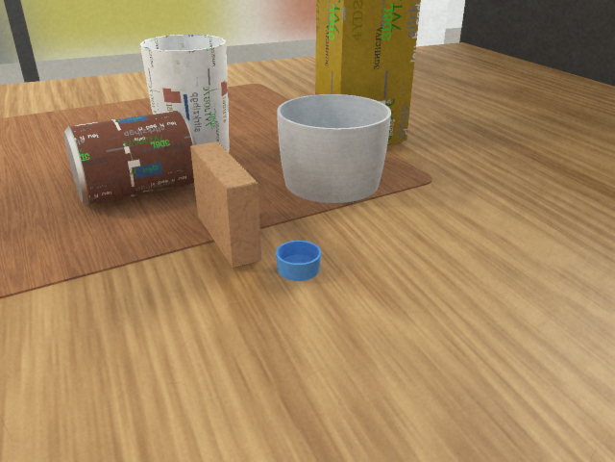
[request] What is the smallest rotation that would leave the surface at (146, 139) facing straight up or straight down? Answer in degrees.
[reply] 47
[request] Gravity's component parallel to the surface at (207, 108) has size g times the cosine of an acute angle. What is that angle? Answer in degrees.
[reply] 2
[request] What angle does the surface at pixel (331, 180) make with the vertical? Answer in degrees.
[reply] 7
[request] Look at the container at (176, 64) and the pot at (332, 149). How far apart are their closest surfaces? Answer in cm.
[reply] 8
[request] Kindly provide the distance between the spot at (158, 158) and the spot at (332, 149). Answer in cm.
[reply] 16
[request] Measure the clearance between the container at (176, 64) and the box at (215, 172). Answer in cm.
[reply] 11
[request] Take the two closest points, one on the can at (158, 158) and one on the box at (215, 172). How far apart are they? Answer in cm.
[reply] 4
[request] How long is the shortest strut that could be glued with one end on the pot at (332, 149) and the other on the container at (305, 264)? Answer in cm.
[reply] 9
